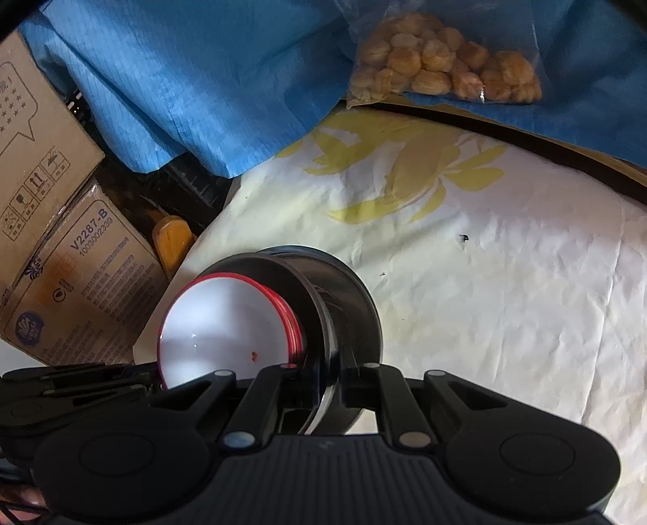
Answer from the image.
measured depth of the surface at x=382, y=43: 8 inches.
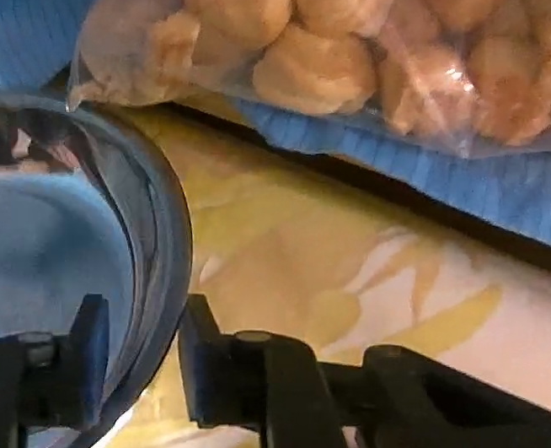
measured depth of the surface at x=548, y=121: 6 inches.
